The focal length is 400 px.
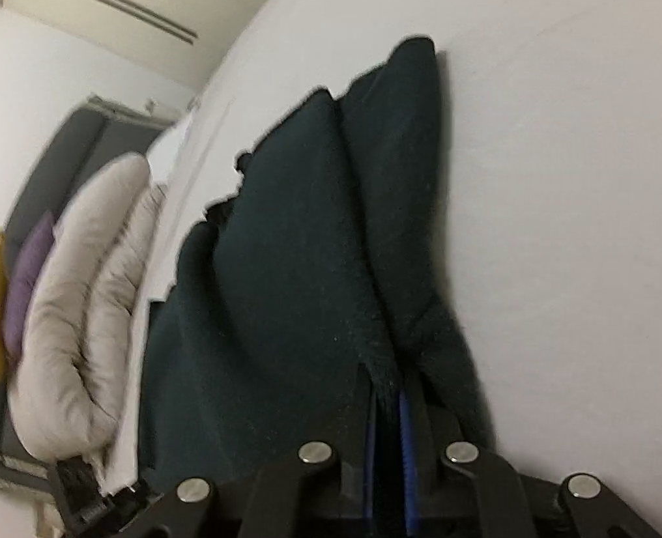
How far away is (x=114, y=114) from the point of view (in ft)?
6.312

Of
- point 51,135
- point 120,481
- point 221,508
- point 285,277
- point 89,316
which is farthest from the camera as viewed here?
point 51,135

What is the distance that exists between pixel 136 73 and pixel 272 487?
2.866m

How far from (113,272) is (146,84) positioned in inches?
74.70

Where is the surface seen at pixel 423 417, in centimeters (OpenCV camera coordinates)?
(2.1, 3.5, 8.9)

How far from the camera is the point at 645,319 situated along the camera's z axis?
0.072 meters

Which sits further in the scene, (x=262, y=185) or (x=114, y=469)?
(x=114, y=469)

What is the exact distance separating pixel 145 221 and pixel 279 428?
1093mm

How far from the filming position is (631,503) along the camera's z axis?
0.060m

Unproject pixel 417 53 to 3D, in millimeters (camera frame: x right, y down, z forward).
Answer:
(38, -103, 166)

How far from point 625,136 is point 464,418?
0.095 meters

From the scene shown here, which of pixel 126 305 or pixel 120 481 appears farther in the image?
pixel 126 305

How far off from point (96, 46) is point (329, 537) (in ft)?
9.847

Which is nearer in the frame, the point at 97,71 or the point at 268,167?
the point at 268,167

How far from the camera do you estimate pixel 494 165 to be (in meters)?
0.129

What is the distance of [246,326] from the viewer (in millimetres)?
211

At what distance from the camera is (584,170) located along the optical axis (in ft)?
0.319

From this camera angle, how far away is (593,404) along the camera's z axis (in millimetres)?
78

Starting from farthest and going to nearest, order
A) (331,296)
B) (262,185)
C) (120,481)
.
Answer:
1. (120,481)
2. (262,185)
3. (331,296)

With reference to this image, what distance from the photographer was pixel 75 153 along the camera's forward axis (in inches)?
67.77

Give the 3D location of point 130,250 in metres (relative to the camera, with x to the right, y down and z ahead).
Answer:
(-0.567, -0.051, 1.025)

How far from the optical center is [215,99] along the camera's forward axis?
1021 millimetres

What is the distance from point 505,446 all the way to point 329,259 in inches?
3.82
